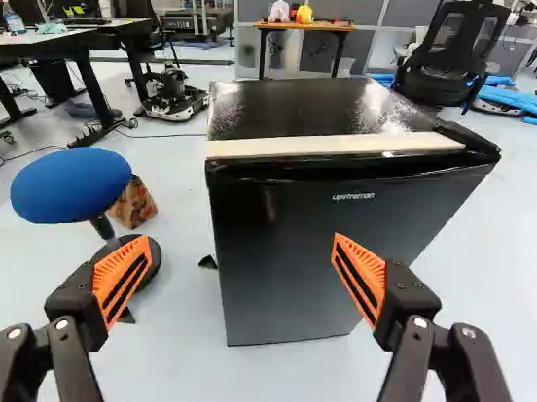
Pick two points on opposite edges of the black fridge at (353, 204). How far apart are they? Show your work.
Actual size ≈ 44.9 cm
Edges: (210, 215), (467, 197)
Size in pixels = √((467 - 210)² + (215 - 197)²) = 258 px
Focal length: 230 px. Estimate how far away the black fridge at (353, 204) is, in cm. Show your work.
Depth = focal length · actual size / size in pixels = 230 · 44.9 / 258 = 40.0 cm
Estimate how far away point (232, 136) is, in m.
0.394
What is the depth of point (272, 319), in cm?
68.9
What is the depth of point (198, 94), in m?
2.372
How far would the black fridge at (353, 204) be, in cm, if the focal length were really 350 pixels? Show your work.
Depth = focal length · actual size / size in pixels = 350 · 44.9 / 258 = 60.9 cm
